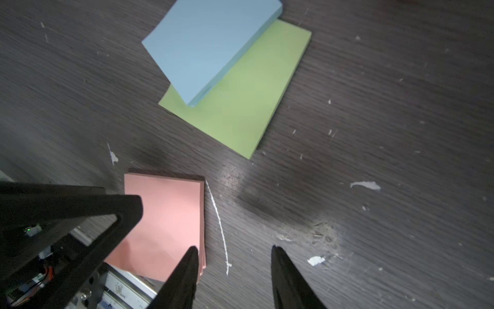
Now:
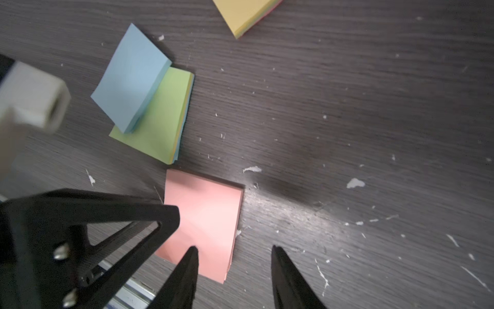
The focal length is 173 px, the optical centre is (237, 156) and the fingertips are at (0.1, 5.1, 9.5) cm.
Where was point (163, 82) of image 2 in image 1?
[259, 42]
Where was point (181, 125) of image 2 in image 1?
[276, 107]
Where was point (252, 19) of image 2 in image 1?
out of view
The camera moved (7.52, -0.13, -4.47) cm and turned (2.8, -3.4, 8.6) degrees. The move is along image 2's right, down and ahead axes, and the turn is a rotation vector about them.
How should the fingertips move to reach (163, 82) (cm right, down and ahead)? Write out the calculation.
Same point in image 1: (259, 42)
Lens distortion: small
Corrected for the turn = (259, 42) rotated by (-2.8, 3.4, -8.6) degrees = (252, 50)
Parallax in x = 252 − 163 = 89 px
Pixels from centre = 252 − 237 = 15 px
Depth = (focal length × move right − pixels from centre × move ahead) ÷ parallax = (173 × 7.52 − 15 × (-4.47)) ÷ 89 = (1300.96 − (-67.05)) ÷ 89 = 1368.01 ÷ 89 = 15.4 cm
Right of the camera ≈ -6.6 cm
Down from the camera ≈ -6.1 cm
Offset = (right, down, depth) − fingertips = (-6.6, -6.1, 15.4) − (0.1, 5.1, 9.5) = (-6.7, -11.2, 5.9) cm
Between the fingers? no
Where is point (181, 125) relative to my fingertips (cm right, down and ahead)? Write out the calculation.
Same point in image 1: (276, 107)
Lens distortion: small
Corrected for the turn = (276, 107) rotated by (-2.8, 3.4, -8.6) degrees = (279, 109)
Parallax in x = 279 − 181 = 98 px
Pixels from centre = 279 − 237 = 42 px
Depth = (focal length × move right − pixels from centre × move ahead) ÷ parallax = (173 × 7.52 − 42 × (-4.47)) ÷ 98 = (1300.96 − (-187.74)) ÷ 98 = 1488.7 ÷ 98 = 15.2 cm
Right of the camera ≈ -5.0 cm
Down from the camera ≈ -2.5 cm
Offset = (right, down, depth) − fingertips = (-5.0, -2.5, 15.2) − (0.1, 5.1, 9.5) = (-5.1, -7.6, 5.7) cm
Between the fingers? no
